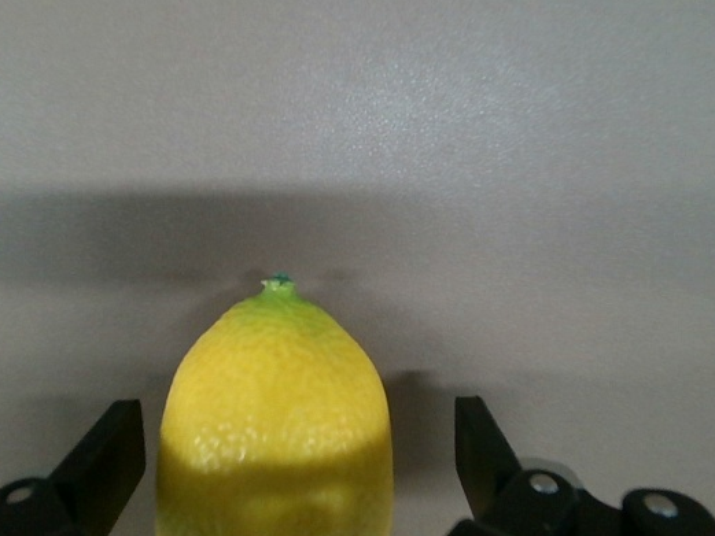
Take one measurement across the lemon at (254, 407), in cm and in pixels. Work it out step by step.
True span ≈ 5.5 cm
Edge pixels: (165, 407), (387, 407)
Apparent span = 387 - 165 = 222 px
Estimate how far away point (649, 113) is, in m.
0.158
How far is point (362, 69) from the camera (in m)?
0.155
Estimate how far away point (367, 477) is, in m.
0.123
